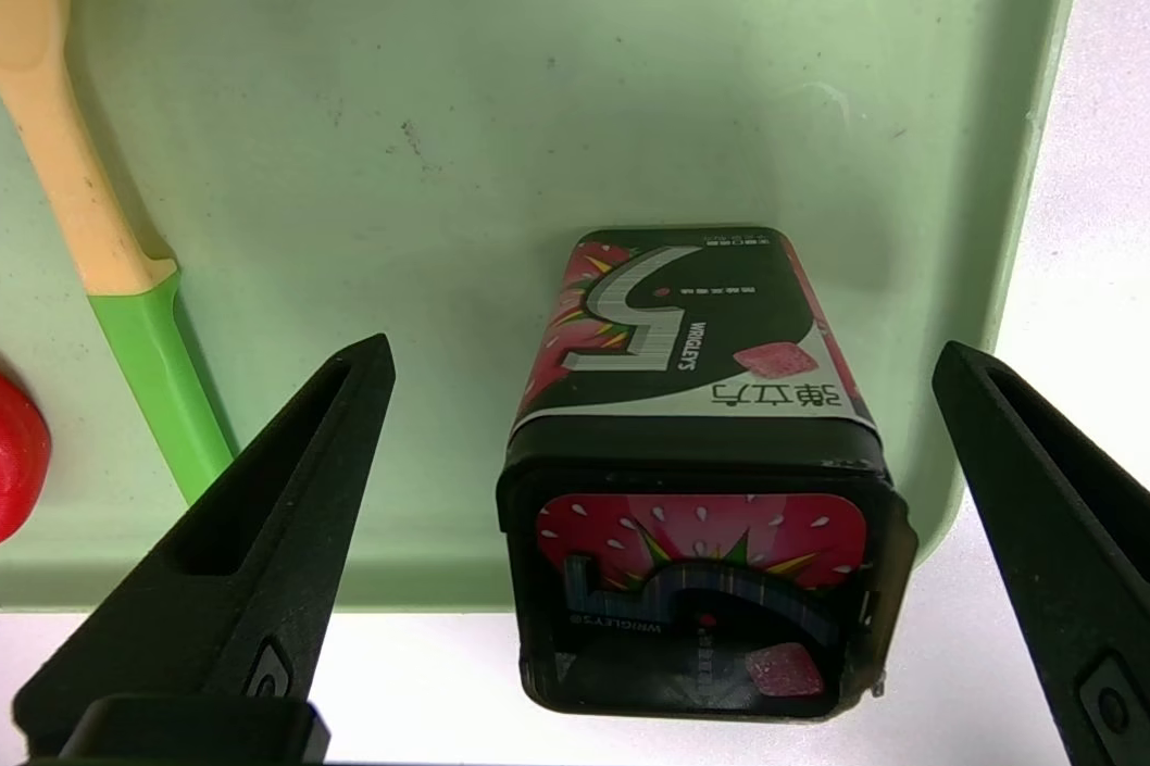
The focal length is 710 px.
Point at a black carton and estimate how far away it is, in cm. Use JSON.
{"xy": [697, 479], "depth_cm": 7.0}
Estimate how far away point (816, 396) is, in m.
0.08
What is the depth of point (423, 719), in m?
0.22
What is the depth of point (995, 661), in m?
0.19
